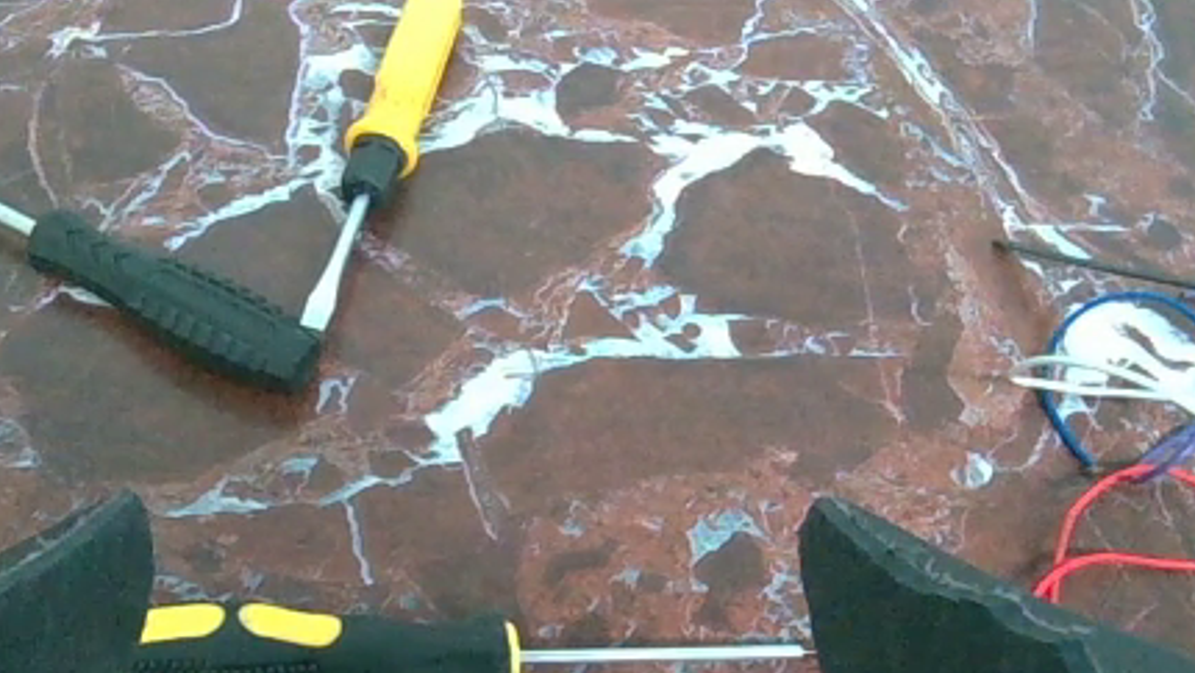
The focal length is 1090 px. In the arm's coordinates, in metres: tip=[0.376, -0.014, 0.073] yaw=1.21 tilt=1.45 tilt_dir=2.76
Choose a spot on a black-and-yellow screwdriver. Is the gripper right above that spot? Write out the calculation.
Black-and-yellow screwdriver: pixel (323, 663)
Where the gripper would land: (402, 660)
Gap right in the image ≈ -0.015 m
Gap up in the image ≈ -0.002 m
Image right, in the arm's axes = (cos(yaw), sin(yaw)) = (cos(1.21), sin(1.21)) = (0.353, 0.936)
Image up, in the arm's axes = (-sin(yaw), cos(yaw)) = (-0.936, 0.353)
Move = gap right × image right + gap up × image up = -0.015 × (0.353, 0.936) + (-0.002) × (-0.936, 0.353) = (-0.003, -0.015) m
Target = tip + move = (0.376, -0.014) + (-0.003, -0.015) = (0.373, -0.029) m
Length of the move = √((-0.003)² + (-0.015)²) = 0.015 m
Lined up (within 0.02 m)? 0.015 < 0.02, so yes
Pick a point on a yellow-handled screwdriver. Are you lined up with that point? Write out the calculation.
Yellow-handled screwdriver: pixel (396, 68)
Where the gripper would land: (402, 660)
Gap right in the image ≈ -0.008 m
Gap up in the image ≈ 0.163 m
Image right, in the arm's axes = (cos(yaw), sin(yaw)) = (cos(1.21), sin(1.21)) = (0.353, 0.936)
Image up, in the arm's axes = (-sin(yaw), cos(yaw)) = (-0.936, 0.353)
Move = gap right × image right + gap up × image up = -0.008 × (0.353, 0.936) + 0.163 × (-0.936, 0.353) = (-0.155, 0.050) m
Target = tip + move = (0.376, -0.014) + (-0.155, 0.050) = (0.221, 0.036) m
Length of the move = √((-0.155)² + 0.050²) = 0.163 m
Lined up (within 0.02 m)? 0.163 ≥ 0.02, so no
